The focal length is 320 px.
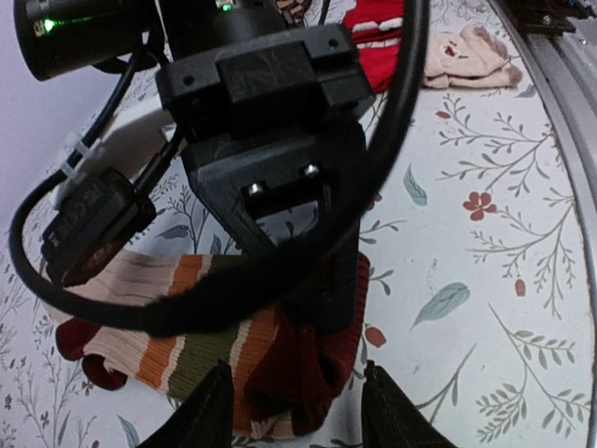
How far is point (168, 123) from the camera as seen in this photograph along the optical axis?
0.119m

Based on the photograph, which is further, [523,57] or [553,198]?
[523,57]

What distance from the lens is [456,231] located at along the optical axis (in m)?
0.144

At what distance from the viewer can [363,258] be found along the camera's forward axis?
149mm

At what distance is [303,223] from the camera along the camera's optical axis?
0.593 ft

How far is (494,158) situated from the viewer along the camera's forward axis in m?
0.160

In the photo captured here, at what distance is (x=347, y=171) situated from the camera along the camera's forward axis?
11.2 centimetres

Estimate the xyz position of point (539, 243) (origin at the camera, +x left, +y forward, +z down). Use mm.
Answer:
(-118, 123, 11)

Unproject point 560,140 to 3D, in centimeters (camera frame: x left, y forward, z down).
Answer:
(-16.7, 14.8, -5.0)

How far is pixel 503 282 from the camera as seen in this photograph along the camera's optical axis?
0.121 metres

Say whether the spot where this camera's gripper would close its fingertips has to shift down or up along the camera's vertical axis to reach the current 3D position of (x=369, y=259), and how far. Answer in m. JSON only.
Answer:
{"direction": "up", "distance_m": 0.032}

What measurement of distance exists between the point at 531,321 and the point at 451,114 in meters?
0.145

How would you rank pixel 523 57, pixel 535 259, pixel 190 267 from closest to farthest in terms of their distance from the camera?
pixel 535 259, pixel 190 267, pixel 523 57

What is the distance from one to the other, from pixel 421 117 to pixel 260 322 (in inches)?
6.59

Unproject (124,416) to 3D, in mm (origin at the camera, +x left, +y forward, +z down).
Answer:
(99, 141, 113)

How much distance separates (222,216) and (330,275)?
0.047 meters

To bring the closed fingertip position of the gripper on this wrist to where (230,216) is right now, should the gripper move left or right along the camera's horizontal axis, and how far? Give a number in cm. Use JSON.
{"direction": "left", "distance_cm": 2.2}

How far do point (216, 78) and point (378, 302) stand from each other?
0.113m

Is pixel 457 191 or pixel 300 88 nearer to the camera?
pixel 300 88

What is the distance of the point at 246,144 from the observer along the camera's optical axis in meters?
0.106

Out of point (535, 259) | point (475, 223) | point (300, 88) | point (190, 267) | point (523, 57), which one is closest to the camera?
point (300, 88)

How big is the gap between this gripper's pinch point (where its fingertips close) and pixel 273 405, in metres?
0.034

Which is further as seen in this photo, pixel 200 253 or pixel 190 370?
pixel 200 253

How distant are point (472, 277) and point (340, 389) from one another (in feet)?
0.250

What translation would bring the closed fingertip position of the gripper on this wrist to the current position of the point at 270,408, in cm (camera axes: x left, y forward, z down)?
(1.1, 2.2, 2.6)

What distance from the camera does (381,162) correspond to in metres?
0.045

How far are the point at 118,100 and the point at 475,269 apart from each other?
16.6cm
